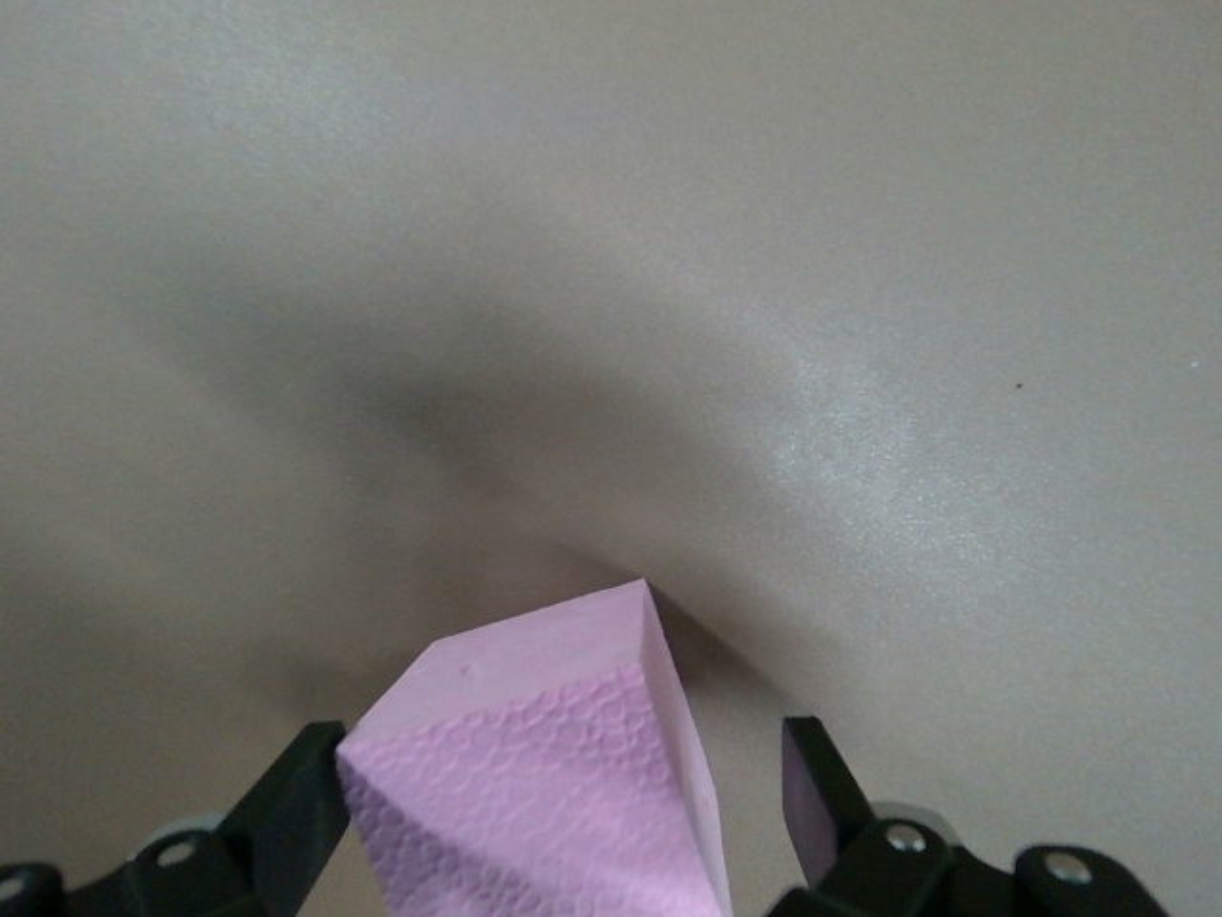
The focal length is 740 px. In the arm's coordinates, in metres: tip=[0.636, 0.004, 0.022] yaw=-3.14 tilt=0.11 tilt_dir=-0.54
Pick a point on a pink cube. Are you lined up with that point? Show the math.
Pink cube: pixel (545, 774)
Spot straight below the gripper: (567, 730)
Gap right in the image ≈ 0.002 m
Gap up in the image ≈ 0.009 m, ignoring height (the point only appears below the landing spot because of the viewpoint)
Image right, in the arm's axes = (cos(yaw), sin(yaw)) = (cos(-3.14), sin(-3.14)) = (-1.000, -0.002)
Image up, in the arm's axes = (-sin(yaw), cos(yaw)) = (0.002, -1.000)
Move = gap right * image right + gap up * image up = 0.002 * (-1.000, -0.002) + 0.009 * (0.002, -1.000) = (-0.002, -0.009) m
Target = tip + move = (0.636, 0.004) + (-0.002, -0.009) = (0.634, -0.005) m
Length of the move = sqrt((-0.002)^2 + (-0.009)^2) = 0.009 m
Lined up (within 0.02 m)? 0.009 < 0.02, so yes
